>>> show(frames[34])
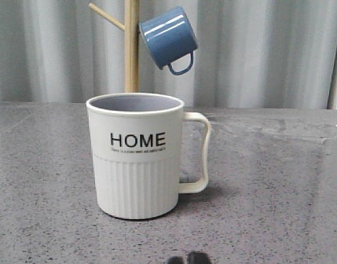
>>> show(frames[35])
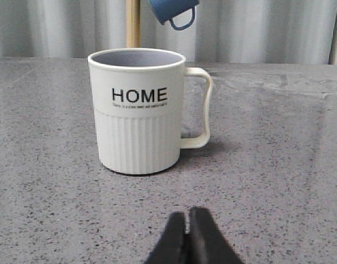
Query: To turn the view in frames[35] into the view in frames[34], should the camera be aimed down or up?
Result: up
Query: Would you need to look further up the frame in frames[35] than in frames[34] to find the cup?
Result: yes
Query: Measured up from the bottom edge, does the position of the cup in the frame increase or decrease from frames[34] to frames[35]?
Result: increase
